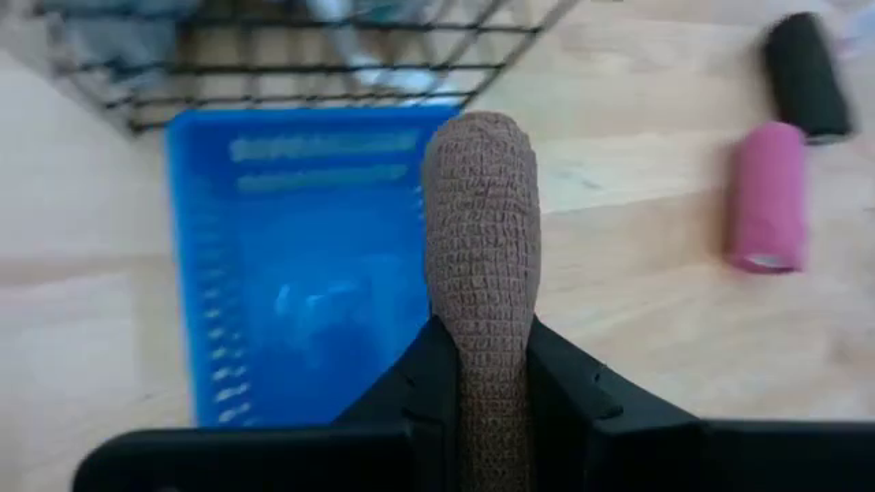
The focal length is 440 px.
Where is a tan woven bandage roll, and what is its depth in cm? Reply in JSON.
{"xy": [479, 233], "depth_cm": 9.2}
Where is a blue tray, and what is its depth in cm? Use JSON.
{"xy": [308, 274], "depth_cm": 20.9}
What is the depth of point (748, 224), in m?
0.29
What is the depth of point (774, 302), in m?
0.31
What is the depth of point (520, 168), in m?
0.10
